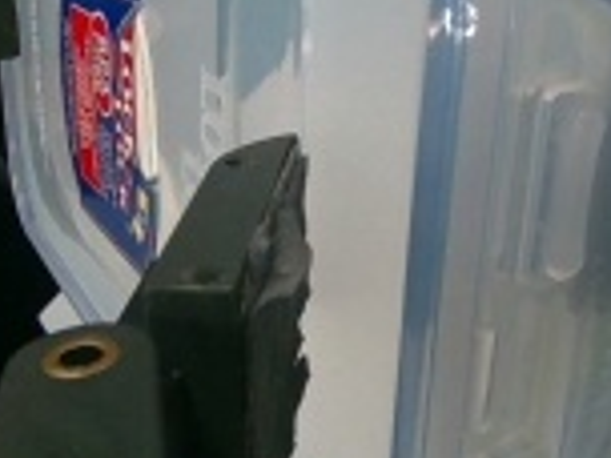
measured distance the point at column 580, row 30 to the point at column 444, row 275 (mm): 26
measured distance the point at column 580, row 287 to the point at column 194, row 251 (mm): 43
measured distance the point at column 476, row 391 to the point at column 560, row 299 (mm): 13
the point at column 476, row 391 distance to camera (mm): 87
